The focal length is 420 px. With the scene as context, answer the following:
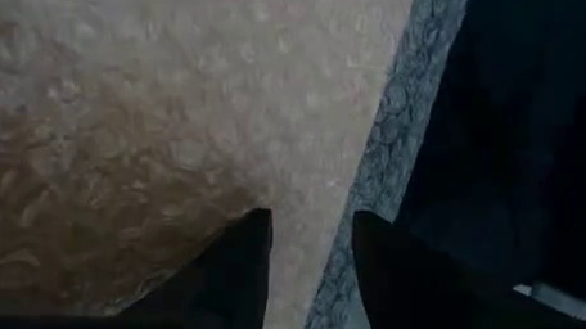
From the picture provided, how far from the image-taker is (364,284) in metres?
0.096

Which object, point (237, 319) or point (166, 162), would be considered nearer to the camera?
point (237, 319)

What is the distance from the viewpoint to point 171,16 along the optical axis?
82 mm

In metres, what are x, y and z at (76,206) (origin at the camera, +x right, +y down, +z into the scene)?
(-0.041, 0.008, 0.076)

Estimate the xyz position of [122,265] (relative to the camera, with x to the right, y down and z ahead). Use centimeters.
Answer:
(-3.6, 2.1, 8.6)

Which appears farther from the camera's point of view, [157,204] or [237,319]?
[157,204]

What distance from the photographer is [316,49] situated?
11.6cm

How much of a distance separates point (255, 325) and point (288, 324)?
54mm

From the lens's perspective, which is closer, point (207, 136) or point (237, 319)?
point (237, 319)

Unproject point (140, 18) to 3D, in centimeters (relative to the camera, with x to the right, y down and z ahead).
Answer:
(-2.9, -2.8, 7.8)

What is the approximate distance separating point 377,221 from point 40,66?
7.5cm

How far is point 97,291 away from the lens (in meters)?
0.082

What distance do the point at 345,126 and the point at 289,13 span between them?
0.042 metres

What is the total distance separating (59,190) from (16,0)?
33 millimetres

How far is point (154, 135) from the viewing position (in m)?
0.085

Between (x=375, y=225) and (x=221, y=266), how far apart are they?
38mm

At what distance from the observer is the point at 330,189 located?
0.441ft

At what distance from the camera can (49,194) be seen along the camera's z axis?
0.072 m

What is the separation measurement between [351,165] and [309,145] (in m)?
0.024

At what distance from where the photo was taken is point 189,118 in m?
0.090

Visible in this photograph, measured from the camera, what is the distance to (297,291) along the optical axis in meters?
0.133
